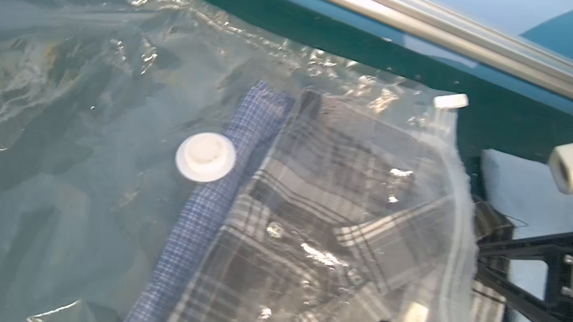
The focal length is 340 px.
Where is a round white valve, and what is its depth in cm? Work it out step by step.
Pixel: (206, 153)
Edge pixels: (205, 133), (205, 181)
Apparent size = 181 - 133 = 48 px
Actual size: about 3.8 cm
Distance from the camera = focal length * actual size / apparent size = 340 * 3.8 / 48 = 26.9 cm
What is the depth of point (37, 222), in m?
0.253
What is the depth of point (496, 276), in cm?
24.1
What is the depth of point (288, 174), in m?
0.244
